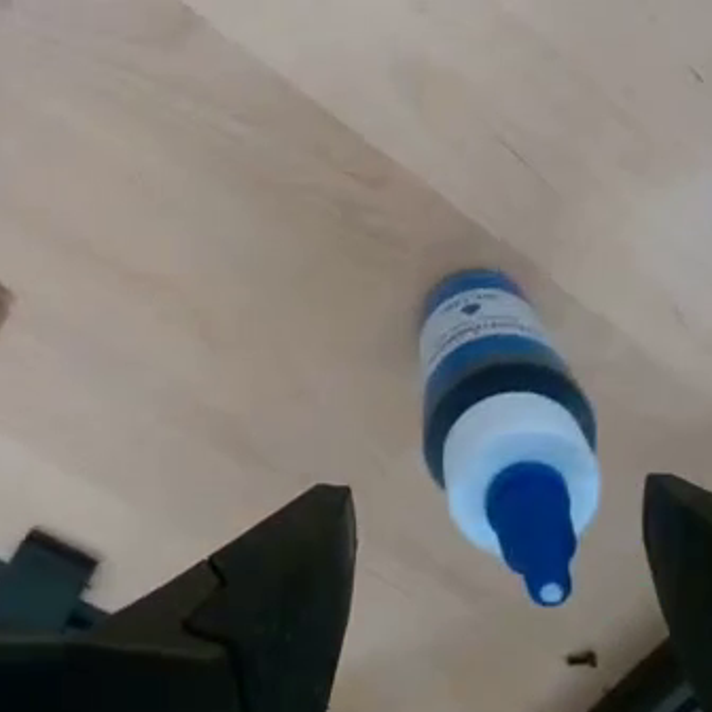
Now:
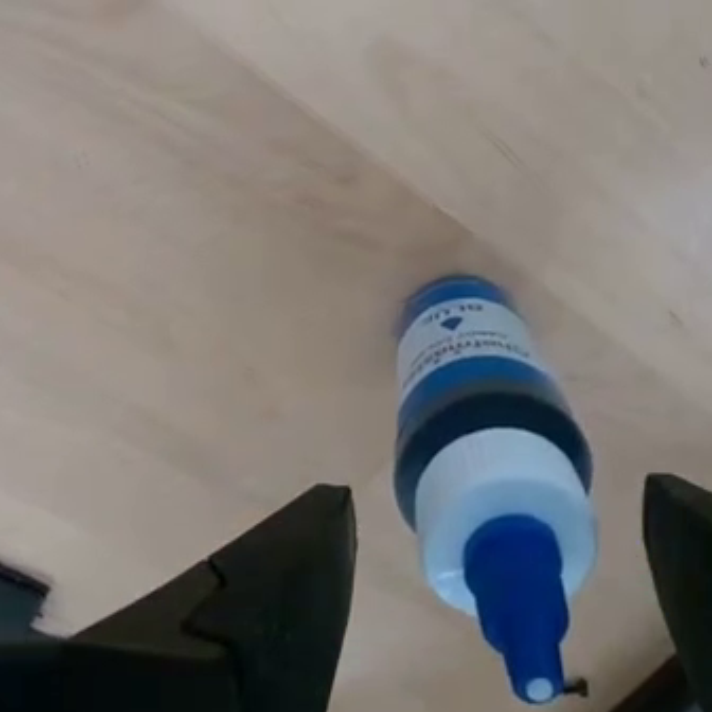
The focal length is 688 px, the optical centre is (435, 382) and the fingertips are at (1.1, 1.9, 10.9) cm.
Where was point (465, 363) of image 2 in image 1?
[483, 341]
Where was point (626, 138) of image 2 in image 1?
[626, 145]
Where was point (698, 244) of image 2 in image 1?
[692, 240]
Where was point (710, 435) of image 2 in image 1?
[710, 418]
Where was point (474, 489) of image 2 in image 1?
[494, 441]
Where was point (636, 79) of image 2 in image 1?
[635, 90]
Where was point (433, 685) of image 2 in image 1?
[452, 650]
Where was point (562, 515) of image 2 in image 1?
[570, 465]
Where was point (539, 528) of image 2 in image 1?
[551, 474]
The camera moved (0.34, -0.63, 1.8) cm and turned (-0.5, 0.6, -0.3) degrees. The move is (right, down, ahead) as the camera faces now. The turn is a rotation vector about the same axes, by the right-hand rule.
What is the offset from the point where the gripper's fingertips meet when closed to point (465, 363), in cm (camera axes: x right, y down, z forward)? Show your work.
Same point in image 1: (483, 341)
Lens distortion: small
Without the rotation = (483, 341) rotated by (0.5, -0.6, 0.3) degrees = (476, 335)
Shift in y = 335 − 363 = -28 px
Pixels from centre = 335 − 382 = -47 px
Depth = (focal length × move down − pixels from centre × move ahead) ÷ shift = (688 × (-0.63) − (-47) × 1.8) ÷ (-28) = (-433.44 − (-84.6)) ÷ (-28) = -348.84 ÷ (-28) = 12.5 cm
Right of the camera = (x − centre x) × depth ÷ focal length = (465 − 435) × 12.5 ÷ 688 = 0.5 cm
Down from the camera = (y − centre y) × depth ÷ focal length = (363 − 382) × 12.5 ÷ 688 = -0.3 cm
From the fingertips = (right, down, depth) − fingertips = (0.5, -0.3, 12.5) − (1.1, 1.9, 10.9) = (-0.6, -2.2, 1.6) cm
Is that point where the fingertips would close? no
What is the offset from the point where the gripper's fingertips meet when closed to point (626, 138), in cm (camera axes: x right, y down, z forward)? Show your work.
Same point in image 1: (626, 145)
Lens distortion: small
Without the rotation = (626, 145) rotated by (0.5, -0.6, 0.3) degrees = (620, 140)
Shift in x = 620 − 626 = -6 px, too small to triangulate
Estimated depth ≈ 17.5 cm
Right of the camera = (x − centre x) × depth ÷ focal length = (626 − 435) × 17.5 ÷ 688 = 4.9 cm
Down from the camera = (y − centre y) × depth ÷ focal length = (138 − 382) × 17.5 ÷ 688 = -6.2 cm
From the fingertips = (right, down, depth) − fingertips = (4.9, -6.2, 17.5) − (1.1, 1.9, 10.9) = (3.8, -8.1, 6.6) cm
Is that point where the fingertips would close? no
